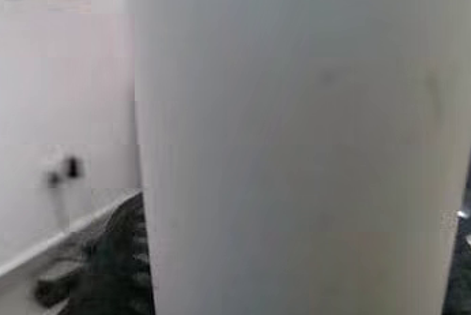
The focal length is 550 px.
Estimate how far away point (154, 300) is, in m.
0.062
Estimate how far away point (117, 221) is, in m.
0.078
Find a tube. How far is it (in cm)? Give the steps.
Position in the image: (311, 183)
Edge pixels: (143, 188), (463, 188)
Size in pixels = 463 - 143 = 320 px
Actual size: about 3.5 cm
Depth = focal length * actual size / size in pixels = 550 * 3.5 / 320 = 6.0 cm
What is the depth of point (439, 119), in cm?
5.8
